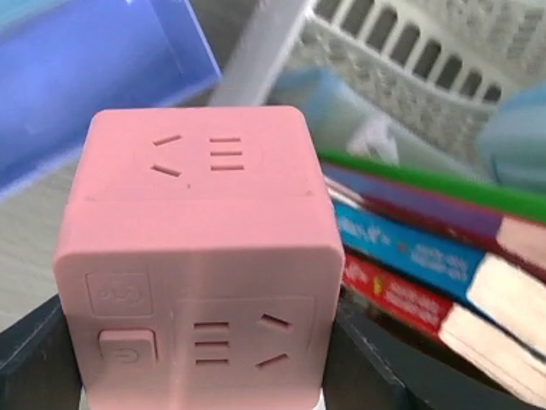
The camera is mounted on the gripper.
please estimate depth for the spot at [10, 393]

Close to 85 millimetres.

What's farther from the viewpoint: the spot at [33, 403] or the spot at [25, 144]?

The spot at [25, 144] is the more distant one.

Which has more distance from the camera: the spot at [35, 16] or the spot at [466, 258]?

I think the spot at [35, 16].

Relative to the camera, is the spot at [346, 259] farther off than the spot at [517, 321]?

Yes.

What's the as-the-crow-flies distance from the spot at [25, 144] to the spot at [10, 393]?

Just about 306 millimetres.

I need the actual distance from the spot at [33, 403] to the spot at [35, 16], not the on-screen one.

Roughly 286 millimetres.

